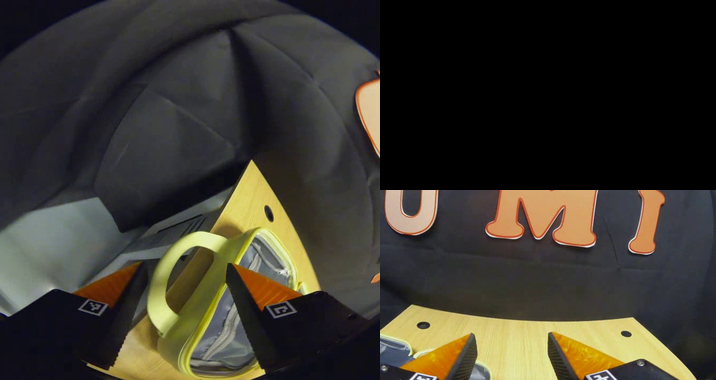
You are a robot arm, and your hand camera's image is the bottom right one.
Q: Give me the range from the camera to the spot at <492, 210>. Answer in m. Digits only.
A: 0.453
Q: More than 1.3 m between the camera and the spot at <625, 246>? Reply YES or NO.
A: NO
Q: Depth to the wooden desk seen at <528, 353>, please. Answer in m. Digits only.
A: 0.542
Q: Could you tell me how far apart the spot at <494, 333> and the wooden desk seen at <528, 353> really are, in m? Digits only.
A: 0.157
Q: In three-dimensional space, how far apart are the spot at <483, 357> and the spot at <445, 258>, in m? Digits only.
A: 0.390
